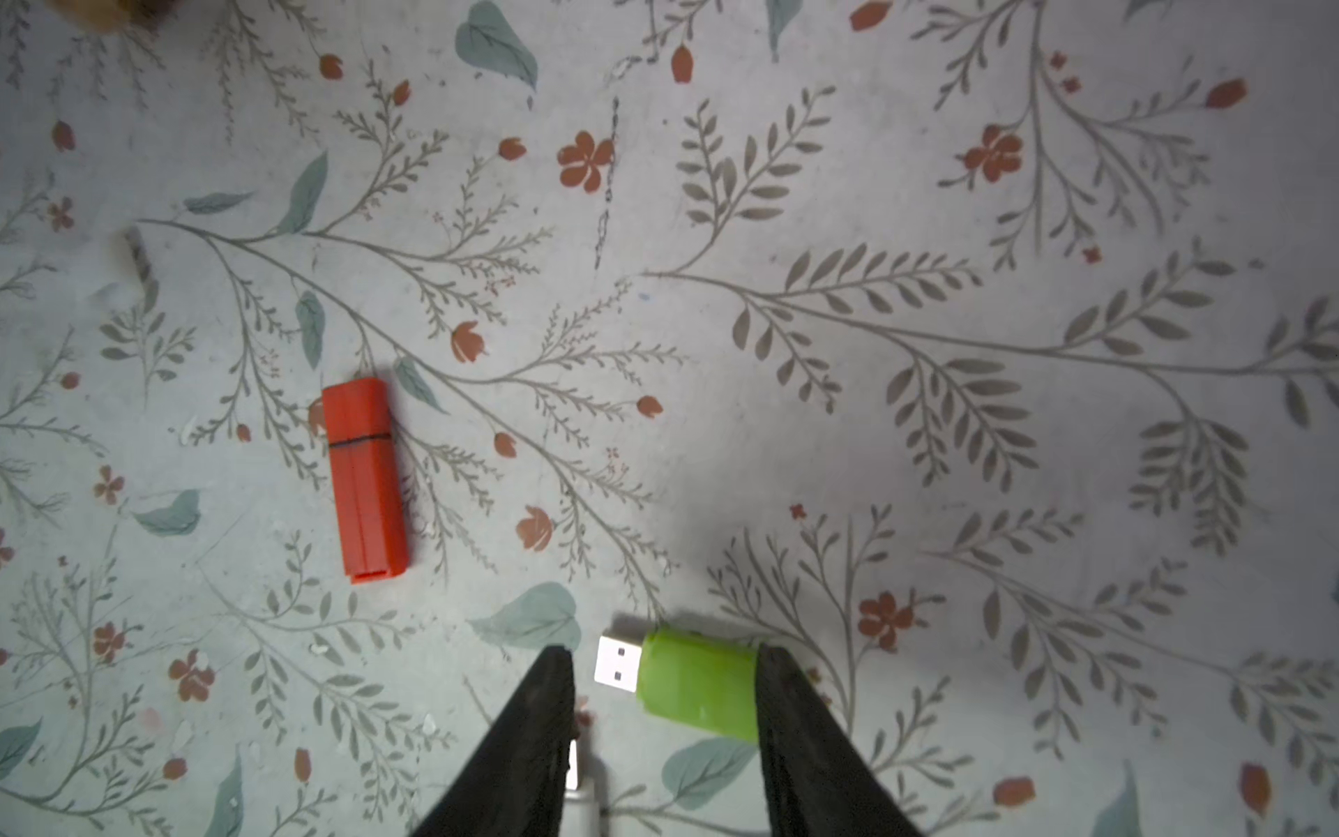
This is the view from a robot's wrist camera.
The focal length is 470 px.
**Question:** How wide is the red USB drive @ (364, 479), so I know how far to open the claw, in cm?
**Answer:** My estimate is 1.9 centimeters.

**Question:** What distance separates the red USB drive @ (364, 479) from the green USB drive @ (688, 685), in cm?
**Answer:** Roughly 10.7 centimeters.

